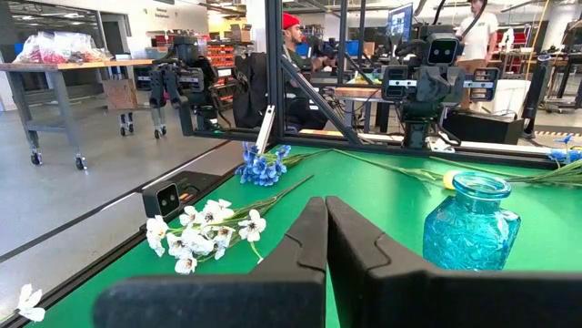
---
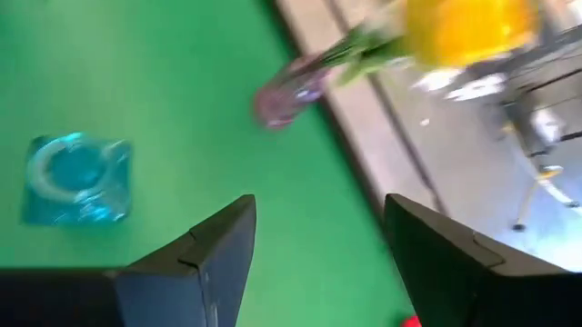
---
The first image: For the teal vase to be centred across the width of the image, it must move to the left.
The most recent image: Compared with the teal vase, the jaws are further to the right in the image.
